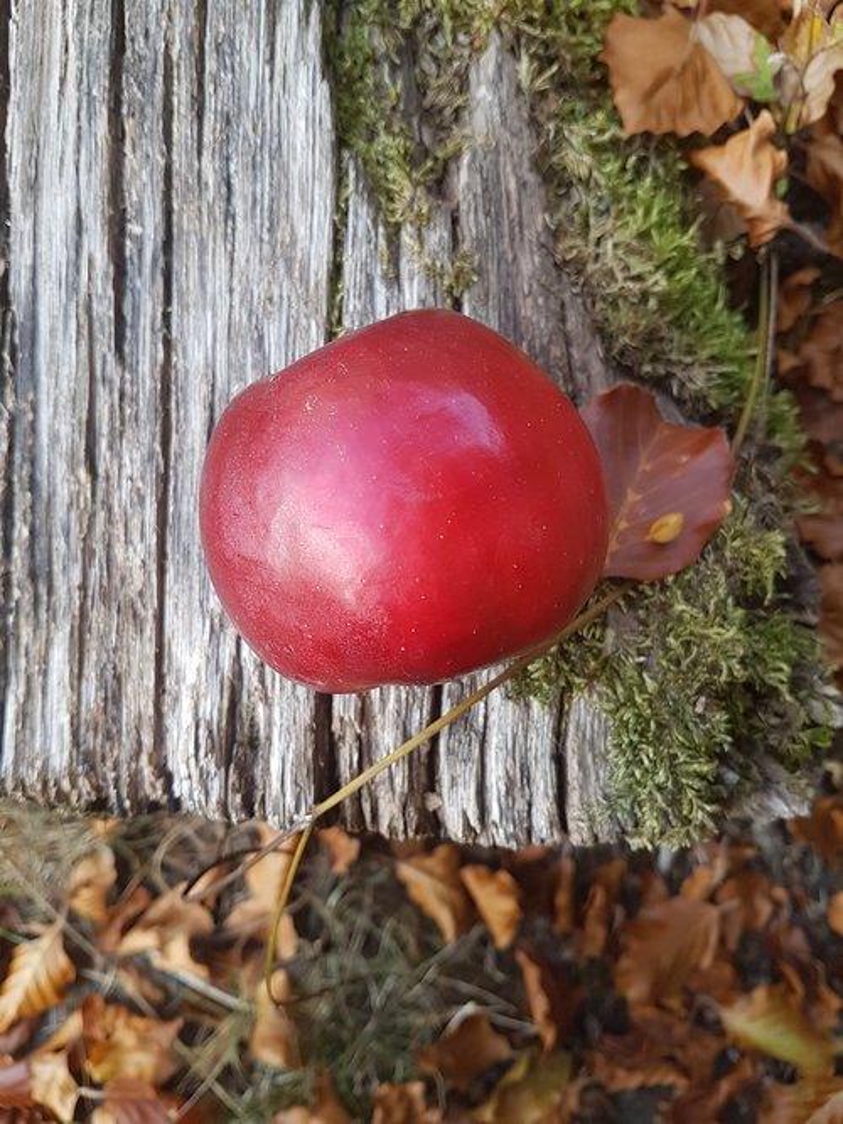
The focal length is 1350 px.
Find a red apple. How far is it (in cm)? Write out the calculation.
Pixel: (403, 506)
Edge pixels: (208, 556), (596, 455)
Span in pixels = √((596 - 208)² + (556 - 455)²) = 401 px
Real span ≈ 7.1 cm
Distance from the camera = focal length · real span / span in pixels = 1350 · 7.1 / 401 = 23.9 cm
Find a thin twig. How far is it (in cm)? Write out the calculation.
Pixel: (762, 346)
Edge pixels: (735, 459), (774, 251)
Span in pixels = √((774 - 735)² + (459 - 251)²) = 212 px
Real span ≈ 5.2 cm
Distance from the camera = focal length · real span / span in pixels = 1350 · 5.2 / 212 = 33.1 cm
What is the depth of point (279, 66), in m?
0.293
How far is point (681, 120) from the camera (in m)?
0.304
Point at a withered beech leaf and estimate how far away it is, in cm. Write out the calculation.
Pixel: (656, 482)
Edge pixels: (631, 383), (676, 570)
Span in pixels = √((676 - 631)² + (570 - 383)²) = 192 px
Real span ≈ 4.1 cm
Distance from the camera = focal length · real span / span in pixels = 1350 · 4.1 / 192 = 28.8 cm
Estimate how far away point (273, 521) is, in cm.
23.8
